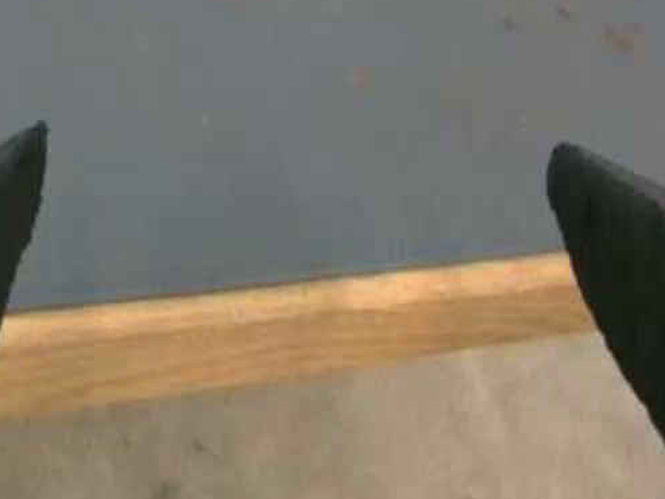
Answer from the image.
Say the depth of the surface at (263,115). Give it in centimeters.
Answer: Roughly 20.0 cm.
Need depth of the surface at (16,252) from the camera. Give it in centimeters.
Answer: Roughly 10.9 cm.
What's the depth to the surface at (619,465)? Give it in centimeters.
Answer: Roughly 125.3 cm.
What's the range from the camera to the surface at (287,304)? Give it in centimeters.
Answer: Roughly 16.3 cm.
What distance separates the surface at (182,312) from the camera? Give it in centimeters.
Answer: Roughly 15.2 cm.
